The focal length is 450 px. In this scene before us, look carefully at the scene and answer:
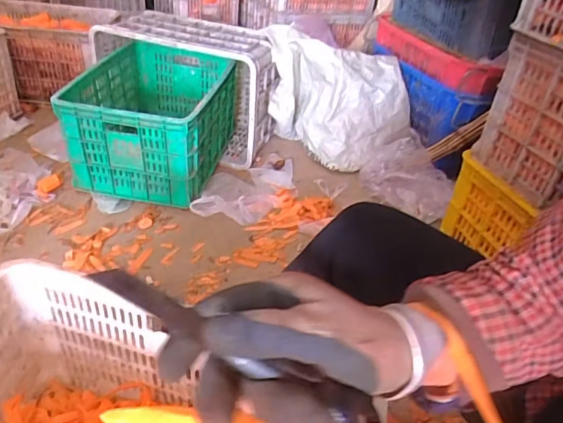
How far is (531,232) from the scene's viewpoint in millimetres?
372

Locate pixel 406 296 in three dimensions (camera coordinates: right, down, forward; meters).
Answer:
(0.100, 0.067, 0.360)

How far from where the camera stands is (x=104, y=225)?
1.089 metres

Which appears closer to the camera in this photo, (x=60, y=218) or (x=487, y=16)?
(x=60, y=218)

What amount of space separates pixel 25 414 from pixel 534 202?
91.2cm

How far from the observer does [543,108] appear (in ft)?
2.612

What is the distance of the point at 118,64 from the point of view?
1366 mm

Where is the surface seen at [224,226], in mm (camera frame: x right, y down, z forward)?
(-143, 38, 1133)

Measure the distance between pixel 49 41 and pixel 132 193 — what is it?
0.729 meters

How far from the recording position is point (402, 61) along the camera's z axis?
145.2 centimetres

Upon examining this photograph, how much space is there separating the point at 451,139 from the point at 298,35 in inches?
20.91

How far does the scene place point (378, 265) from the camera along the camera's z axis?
0.524 m

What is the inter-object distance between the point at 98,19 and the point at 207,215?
1130mm

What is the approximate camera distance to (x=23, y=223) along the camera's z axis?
108.8cm

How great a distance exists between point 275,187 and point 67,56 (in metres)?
0.887

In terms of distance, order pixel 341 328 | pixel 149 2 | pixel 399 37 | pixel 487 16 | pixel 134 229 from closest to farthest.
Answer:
pixel 341 328, pixel 134 229, pixel 487 16, pixel 399 37, pixel 149 2

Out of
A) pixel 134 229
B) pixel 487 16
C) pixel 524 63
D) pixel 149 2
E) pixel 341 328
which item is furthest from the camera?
pixel 149 2

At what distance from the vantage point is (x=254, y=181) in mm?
1318

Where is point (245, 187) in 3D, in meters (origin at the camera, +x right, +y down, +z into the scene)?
(-0.100, -0.066, 1.276)

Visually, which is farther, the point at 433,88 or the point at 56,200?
the point at 433,88

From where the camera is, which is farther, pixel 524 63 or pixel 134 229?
pixel 134 229

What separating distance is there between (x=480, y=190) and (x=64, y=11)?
1624mm

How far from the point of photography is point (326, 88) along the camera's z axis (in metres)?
1.356
